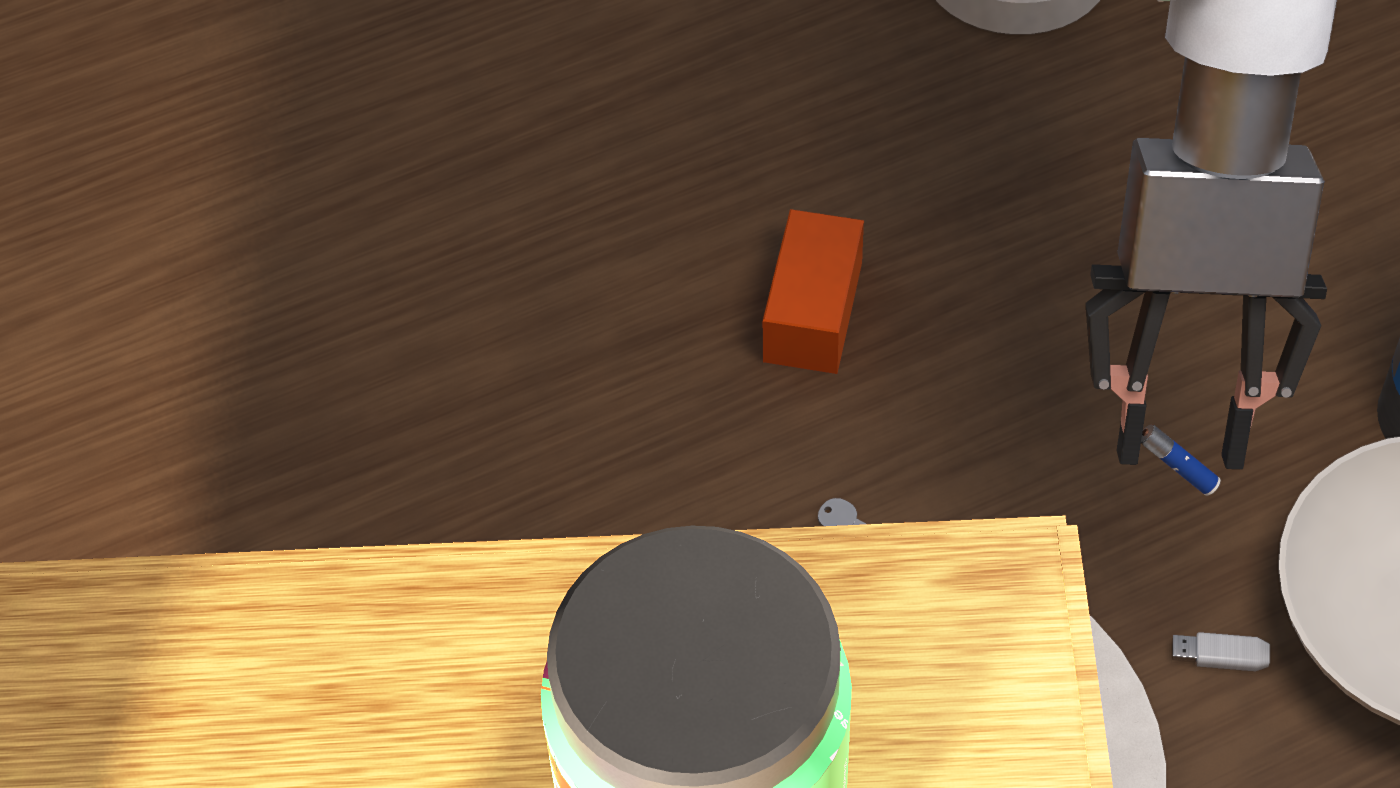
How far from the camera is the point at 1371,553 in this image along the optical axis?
4.270 ft

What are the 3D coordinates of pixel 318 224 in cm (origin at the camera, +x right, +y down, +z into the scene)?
(-21.7, -9.6, 144.6)

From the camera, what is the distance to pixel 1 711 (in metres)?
0.687

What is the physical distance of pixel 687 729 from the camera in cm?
53.2

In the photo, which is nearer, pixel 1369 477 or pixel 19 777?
pixel 19 777

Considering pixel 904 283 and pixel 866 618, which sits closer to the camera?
pixel 866 618

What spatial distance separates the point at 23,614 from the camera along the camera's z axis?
27.69 inches

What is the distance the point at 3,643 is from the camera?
0.699 meters

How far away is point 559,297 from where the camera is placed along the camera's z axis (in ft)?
4.636

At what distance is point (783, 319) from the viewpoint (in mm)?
1351

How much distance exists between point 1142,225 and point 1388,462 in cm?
27.6

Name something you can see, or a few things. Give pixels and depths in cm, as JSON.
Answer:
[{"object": "USB stick", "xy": [1222, 651], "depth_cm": 126.8}, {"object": "block", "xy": [813, 291], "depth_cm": 136.1}]

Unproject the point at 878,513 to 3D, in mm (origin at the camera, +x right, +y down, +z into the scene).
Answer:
(93, 62, 1329)

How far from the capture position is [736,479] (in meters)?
1.344

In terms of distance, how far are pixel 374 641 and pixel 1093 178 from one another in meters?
0.838

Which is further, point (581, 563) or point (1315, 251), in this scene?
point (1315, 251)

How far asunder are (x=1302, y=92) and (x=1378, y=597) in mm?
338

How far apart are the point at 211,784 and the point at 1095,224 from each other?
85.9cm
